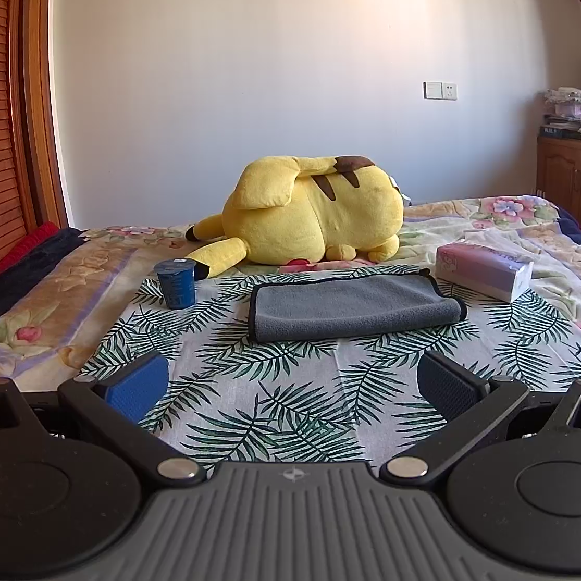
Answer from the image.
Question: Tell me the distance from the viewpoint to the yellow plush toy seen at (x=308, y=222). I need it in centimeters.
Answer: 77.0

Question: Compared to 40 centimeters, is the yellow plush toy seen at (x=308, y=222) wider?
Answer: Nope

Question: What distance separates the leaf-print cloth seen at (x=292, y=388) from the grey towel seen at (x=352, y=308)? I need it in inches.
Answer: 7.2

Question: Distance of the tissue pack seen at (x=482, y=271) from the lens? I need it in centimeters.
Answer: 56.6

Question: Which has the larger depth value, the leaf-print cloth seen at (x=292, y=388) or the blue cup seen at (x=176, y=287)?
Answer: blue cup

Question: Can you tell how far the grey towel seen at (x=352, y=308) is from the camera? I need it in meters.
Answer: 0.543

